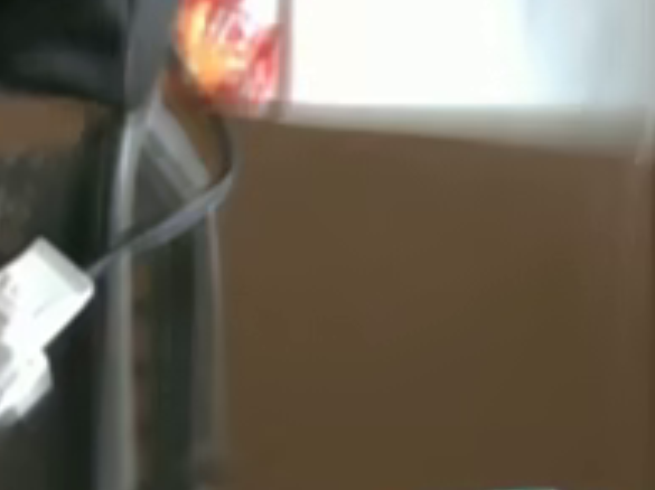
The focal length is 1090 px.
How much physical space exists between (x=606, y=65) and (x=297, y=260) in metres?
1.445

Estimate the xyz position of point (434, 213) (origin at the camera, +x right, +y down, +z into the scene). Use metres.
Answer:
(0.088, -0.024, 0.899)

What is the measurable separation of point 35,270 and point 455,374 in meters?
0.615

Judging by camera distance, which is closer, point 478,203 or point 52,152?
point 52,152

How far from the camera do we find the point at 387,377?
0.871m

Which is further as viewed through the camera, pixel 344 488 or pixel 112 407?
pixel 344 488

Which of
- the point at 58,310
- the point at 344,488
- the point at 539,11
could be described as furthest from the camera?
the point at 539,11

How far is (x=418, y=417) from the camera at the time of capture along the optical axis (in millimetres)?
865

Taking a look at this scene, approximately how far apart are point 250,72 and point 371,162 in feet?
4.248

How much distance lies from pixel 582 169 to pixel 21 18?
2.273 ft

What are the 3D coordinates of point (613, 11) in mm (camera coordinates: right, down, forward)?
(559, -450, 2181)

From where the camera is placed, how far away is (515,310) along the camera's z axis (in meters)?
0.885

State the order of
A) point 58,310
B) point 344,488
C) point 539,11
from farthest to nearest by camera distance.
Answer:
point 539,11 > point 344,488 > point 58,310

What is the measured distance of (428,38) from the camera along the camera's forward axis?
224.0 centimetres

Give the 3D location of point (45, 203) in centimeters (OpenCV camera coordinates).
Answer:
(-9.4, -1.3, 37.0)

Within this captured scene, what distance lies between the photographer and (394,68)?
7.327ft

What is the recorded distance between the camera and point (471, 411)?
0.867m

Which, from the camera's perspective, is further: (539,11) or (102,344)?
(539,11)

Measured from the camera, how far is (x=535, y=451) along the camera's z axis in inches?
33.92

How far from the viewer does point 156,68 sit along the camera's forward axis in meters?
0.300

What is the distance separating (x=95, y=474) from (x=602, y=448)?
1.897ft

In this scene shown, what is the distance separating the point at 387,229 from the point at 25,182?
21.30 inches

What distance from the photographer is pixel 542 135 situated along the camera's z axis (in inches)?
36.04
